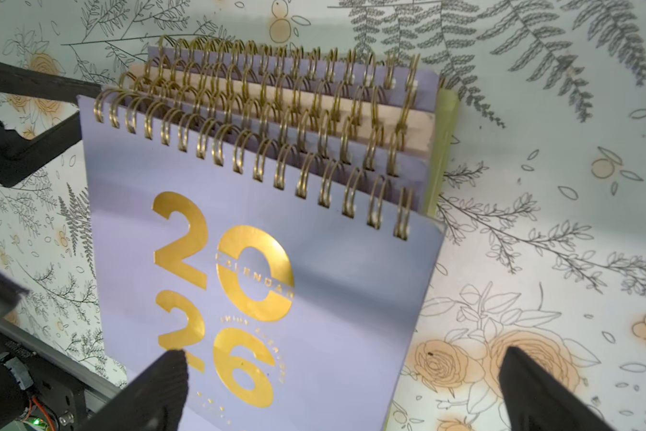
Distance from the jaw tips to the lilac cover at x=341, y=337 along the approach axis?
Still 0.6 in.
